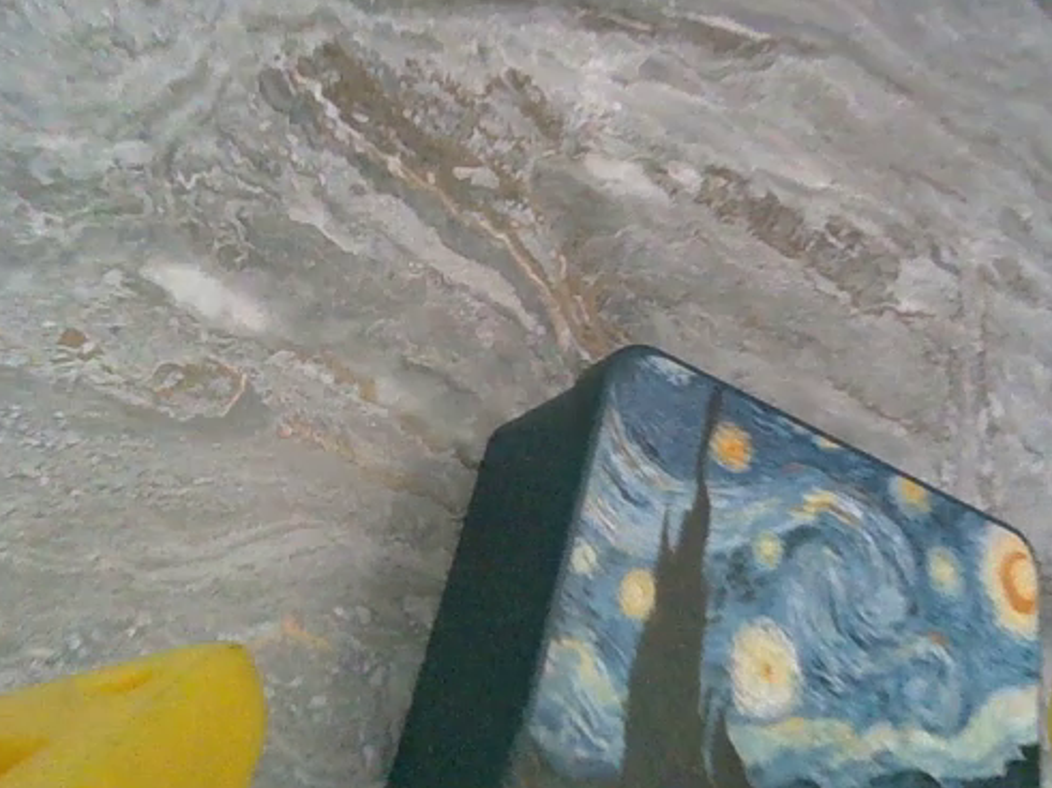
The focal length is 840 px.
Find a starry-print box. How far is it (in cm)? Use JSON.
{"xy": [733, 658], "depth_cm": 19.9}
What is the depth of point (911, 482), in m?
0.252
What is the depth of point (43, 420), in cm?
19.9
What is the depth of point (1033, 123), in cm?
53.4
